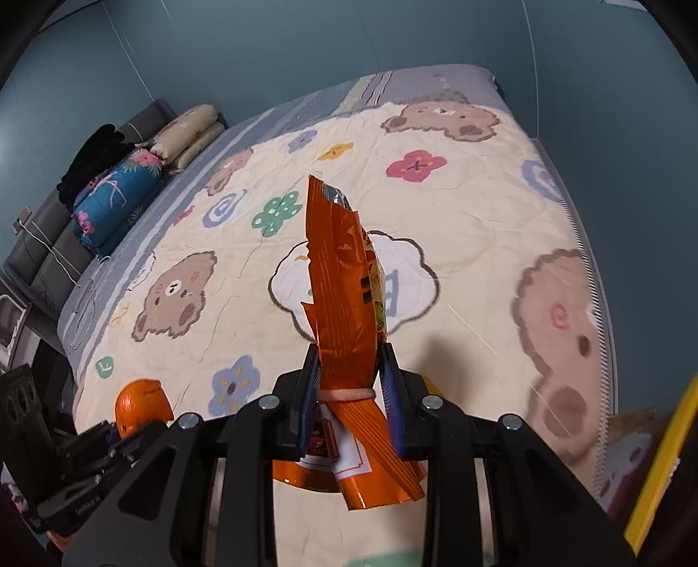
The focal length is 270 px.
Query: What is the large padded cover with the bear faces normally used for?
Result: It is normally spread over a bed to make it soft and comfortable to lie on.
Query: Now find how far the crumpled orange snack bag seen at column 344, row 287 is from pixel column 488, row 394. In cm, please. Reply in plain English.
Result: The distance of pixel column 488, row 394 from the crumpled orange snack bag seen at column 344, row 287 is about 14.4 cm.
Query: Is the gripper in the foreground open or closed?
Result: Closed around an object
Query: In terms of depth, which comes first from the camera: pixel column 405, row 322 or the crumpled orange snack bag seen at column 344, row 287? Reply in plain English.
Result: Between pixel column 405, row 322 and the crumpled orange snack bag seen at column 344, row 287, the one closer to the camera is the crumpled orange snack bag seen at column 344, row 287.
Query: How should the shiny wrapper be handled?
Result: Hold it gently but firmly so that the thin wrapper doesn't tear or slip.
